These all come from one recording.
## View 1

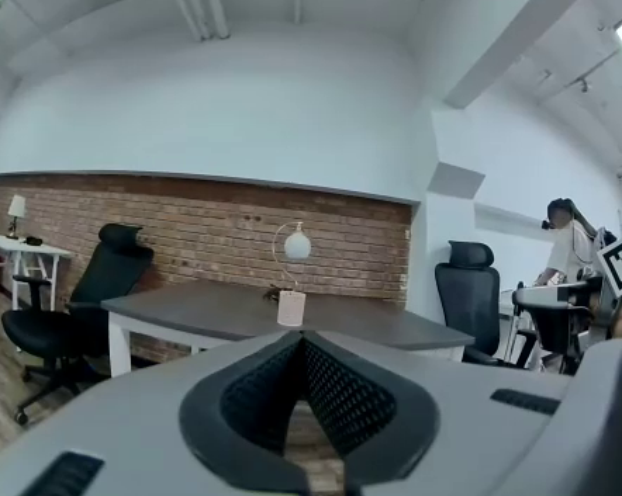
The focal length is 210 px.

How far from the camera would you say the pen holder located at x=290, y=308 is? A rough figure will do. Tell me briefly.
Estimated at 0.7 m.
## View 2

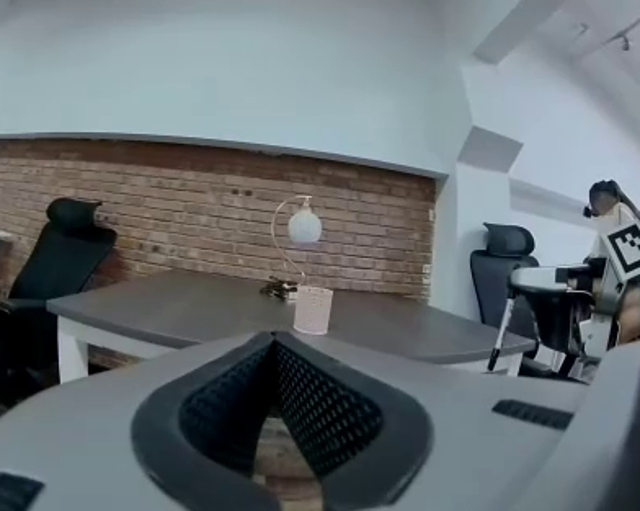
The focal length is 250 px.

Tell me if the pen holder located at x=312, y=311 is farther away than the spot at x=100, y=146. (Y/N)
N.
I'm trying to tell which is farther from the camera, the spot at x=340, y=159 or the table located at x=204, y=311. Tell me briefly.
The spot at x=340, y=159 is the more distant one.
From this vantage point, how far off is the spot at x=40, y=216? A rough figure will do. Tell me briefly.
I'd say 0.9 m.
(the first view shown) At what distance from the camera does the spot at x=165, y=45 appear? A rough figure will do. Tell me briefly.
The depth is 1.2 m.
